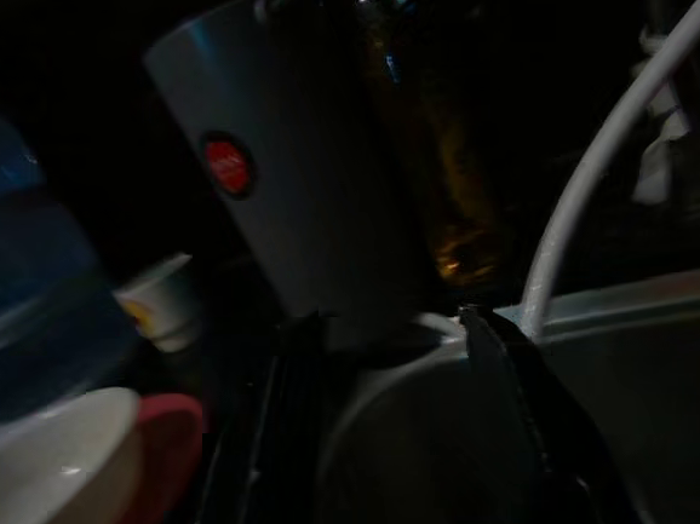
Is point [411, 339] nearer the camera than point [683, 312] is? Yes or no?
No
camera to point [671, 206] distance pls
In centimeters, please. Leave out the unit.
31.8
Next: depth of point [648, 171] minus depth of point [247, 424]. In centimeters, please. Leave out the unit.
23.9
Give me the range from the camera to point [463, 298]. In centimeters, please. Leave out the unit.
36.8
Point [179, 412] — depth, in centimeters? Leave out the unit.
33.6
In three-dimensional space, how far apart are point [648, 171] and point [411, 339], in centimeters? Leave out the unit.
19.8
Report the point-to-point distance between point [179, 412] and point [463, 298]. In centimeters, please. Leave out the unit.
21.8
